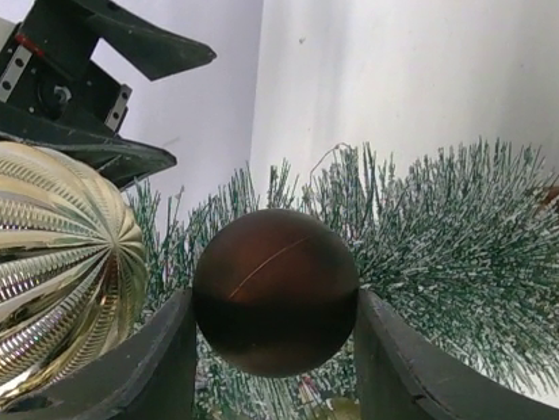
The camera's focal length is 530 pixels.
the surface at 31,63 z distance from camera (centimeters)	37.6
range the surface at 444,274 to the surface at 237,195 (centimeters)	10.2
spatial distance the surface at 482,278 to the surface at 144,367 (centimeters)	19.3
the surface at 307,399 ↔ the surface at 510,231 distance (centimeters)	12.2
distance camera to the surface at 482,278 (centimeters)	24.3
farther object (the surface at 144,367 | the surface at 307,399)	surface at 307,399
